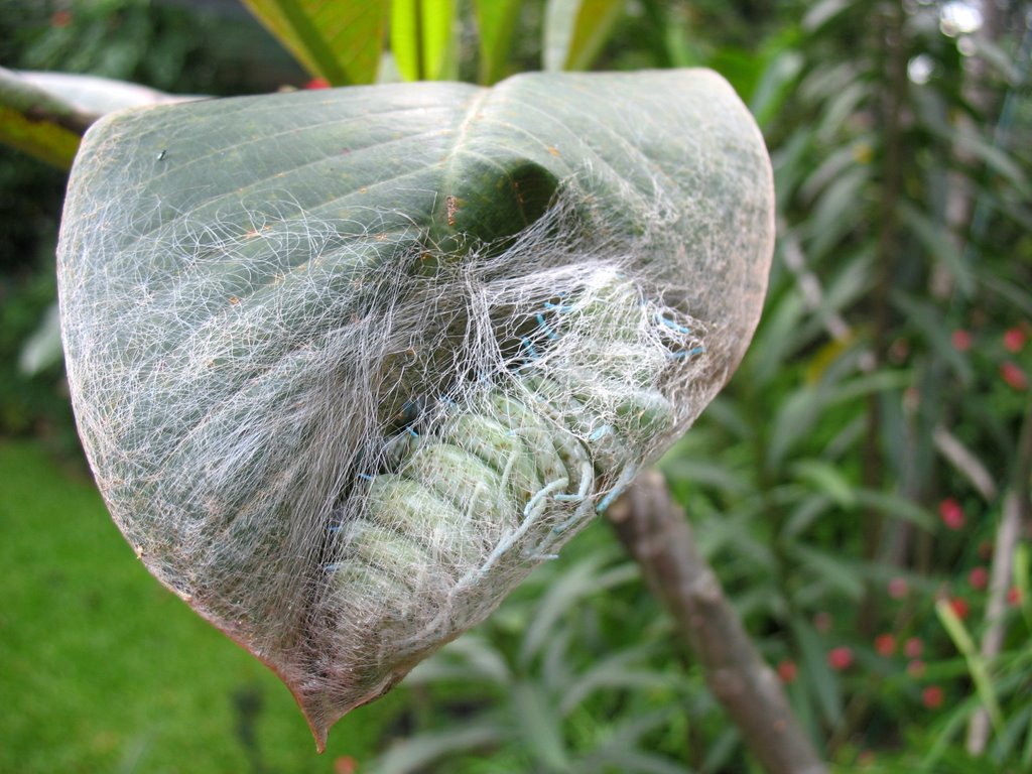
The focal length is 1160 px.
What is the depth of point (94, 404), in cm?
23.2
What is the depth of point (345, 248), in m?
0.24
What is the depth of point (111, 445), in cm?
23.0
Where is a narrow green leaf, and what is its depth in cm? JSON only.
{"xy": [972, 661], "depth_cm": 62.5}
